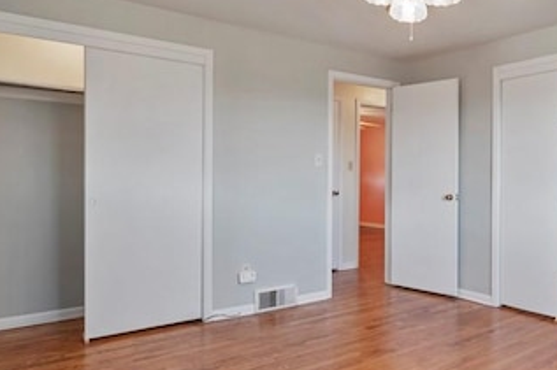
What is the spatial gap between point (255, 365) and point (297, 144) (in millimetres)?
2007

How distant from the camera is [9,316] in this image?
13.5 ft

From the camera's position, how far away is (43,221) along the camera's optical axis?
423cm

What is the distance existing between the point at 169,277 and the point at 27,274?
105cm

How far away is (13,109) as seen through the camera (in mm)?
4120

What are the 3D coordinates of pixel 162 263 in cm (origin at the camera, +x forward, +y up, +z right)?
(392, -57, -80)

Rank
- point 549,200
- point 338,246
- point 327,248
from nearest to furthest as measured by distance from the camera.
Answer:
point 549,200 → point 327,248 → point 338,246

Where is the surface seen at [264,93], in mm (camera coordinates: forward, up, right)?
(4299, 764, -88)

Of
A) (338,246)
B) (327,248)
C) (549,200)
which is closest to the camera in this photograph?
(549,200)

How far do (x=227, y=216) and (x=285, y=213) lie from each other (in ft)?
1.71

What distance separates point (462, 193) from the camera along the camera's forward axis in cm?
439

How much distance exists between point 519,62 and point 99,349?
12.2 feet

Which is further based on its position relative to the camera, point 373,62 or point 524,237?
point 373,62

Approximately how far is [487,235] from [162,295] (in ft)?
8.76

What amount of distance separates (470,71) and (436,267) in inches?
73.1

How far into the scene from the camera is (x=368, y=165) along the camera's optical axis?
977cm

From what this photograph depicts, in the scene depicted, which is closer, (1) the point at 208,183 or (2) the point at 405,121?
(1) the point at 208,183

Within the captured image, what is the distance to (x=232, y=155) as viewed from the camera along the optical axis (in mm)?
4172

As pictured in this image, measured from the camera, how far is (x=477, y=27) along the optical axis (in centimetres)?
371

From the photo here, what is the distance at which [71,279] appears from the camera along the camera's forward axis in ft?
14.2

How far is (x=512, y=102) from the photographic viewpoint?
3901 mm

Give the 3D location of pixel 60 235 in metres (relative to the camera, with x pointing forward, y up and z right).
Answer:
(4.30, -0.39, -1.61)

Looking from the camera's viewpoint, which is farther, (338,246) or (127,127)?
(338,246)
